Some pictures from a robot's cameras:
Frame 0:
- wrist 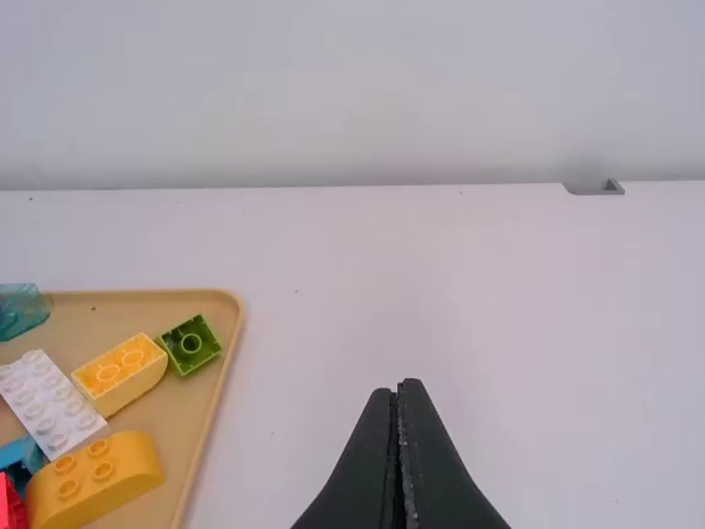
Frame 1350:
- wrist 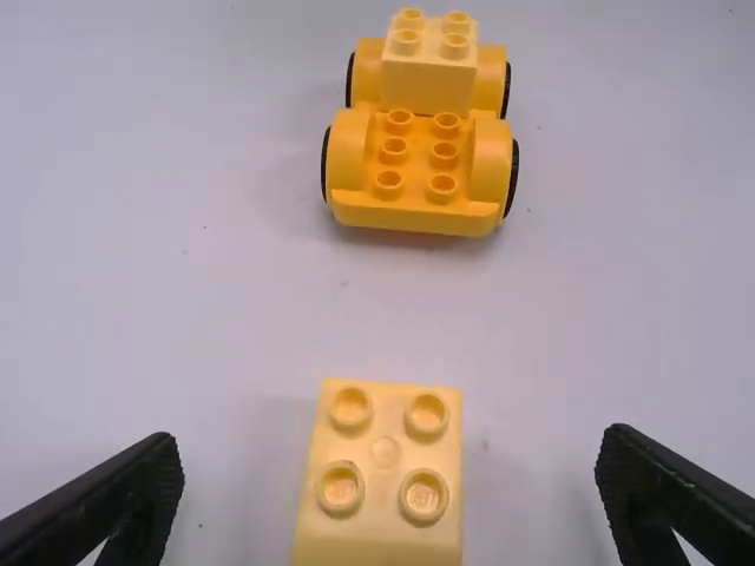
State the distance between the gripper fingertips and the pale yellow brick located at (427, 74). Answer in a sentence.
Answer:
That's about 12.0 cm.
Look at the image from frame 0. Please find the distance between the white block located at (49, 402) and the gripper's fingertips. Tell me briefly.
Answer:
My estimate: 30.1 cm.
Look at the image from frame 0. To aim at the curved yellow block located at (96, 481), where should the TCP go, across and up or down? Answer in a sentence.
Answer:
The move is 15.2 cm to the left and 14.9 cm down.
